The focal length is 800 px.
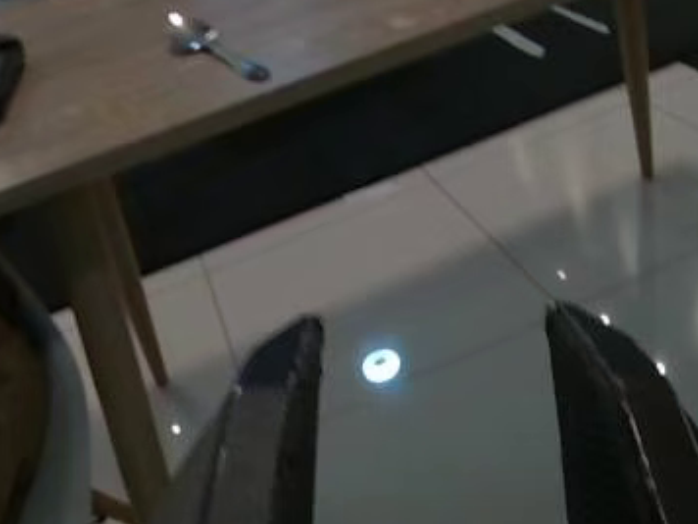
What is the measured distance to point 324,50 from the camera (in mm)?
633

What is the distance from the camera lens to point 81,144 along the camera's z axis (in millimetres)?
597

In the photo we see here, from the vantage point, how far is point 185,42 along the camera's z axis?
2.368 feet

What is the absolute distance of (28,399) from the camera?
0.785 metres

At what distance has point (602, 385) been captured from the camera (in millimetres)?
84

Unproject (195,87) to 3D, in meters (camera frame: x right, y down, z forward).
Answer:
(-0.122, -0.138, 0.638)

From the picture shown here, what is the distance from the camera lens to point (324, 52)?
633 mm

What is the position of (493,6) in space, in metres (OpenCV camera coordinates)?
(0.113, -0.200, 0.623)

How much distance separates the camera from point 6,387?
2.463ft

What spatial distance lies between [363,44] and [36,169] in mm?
261

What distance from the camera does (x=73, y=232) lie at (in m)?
0.699

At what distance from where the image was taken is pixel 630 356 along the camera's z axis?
0.306 feet

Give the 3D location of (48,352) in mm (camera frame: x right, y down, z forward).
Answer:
(-309, 93, 840)
